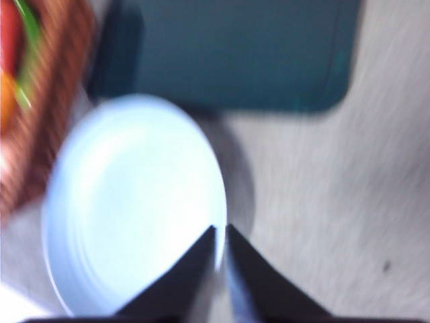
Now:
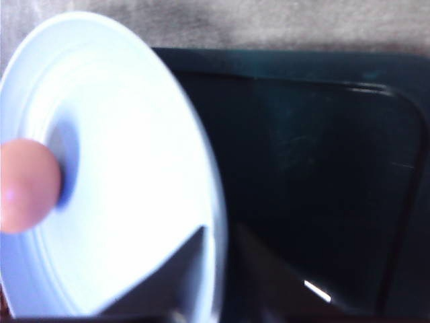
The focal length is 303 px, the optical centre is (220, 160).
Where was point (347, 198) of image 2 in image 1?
out of view
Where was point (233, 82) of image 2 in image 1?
out of view
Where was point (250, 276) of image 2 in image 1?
on the gripper
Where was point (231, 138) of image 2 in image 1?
out of view
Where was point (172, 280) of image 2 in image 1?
on the gripper
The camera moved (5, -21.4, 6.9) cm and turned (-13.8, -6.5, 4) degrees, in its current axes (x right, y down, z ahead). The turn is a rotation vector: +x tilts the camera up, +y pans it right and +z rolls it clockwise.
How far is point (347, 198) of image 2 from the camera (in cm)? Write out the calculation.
Match in image 1: out of view, so can't triangulate
Depth by eye ≈ 10.1 cm
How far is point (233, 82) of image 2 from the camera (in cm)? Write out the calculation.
Match in image 1: out of view, so can't triangulate
Depth by eye ≈ 12.2 cm
